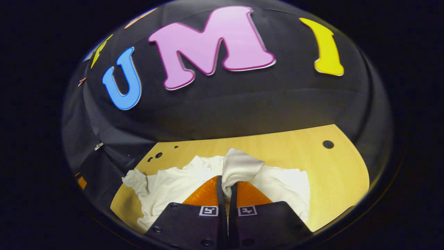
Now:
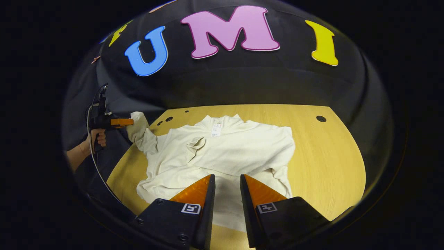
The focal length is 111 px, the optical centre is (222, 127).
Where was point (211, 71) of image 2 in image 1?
[192, 103]
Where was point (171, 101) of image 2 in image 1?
[159, 135]
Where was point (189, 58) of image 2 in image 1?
[164, 89]
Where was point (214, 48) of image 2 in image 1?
[189, 74]
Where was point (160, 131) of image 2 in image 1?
[150, 170]
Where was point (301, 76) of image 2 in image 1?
[304, 96]
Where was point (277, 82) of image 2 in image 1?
[275, 108]
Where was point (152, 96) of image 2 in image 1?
[138, 129]
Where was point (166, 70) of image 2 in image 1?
[143, 104]
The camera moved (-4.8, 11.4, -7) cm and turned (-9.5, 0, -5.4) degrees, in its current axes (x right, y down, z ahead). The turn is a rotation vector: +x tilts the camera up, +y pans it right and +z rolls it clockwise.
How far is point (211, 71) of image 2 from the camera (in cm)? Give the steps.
Same point in image 1: (192, 103)
Lens distortion: too large to triangulate
Depth by eye ≈ 44.6 cm
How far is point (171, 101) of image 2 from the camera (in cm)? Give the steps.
Same point in image 1: (159, 135)
Lens distortion: too large to triangulate
Depth by eye ≈ 66.4 cm
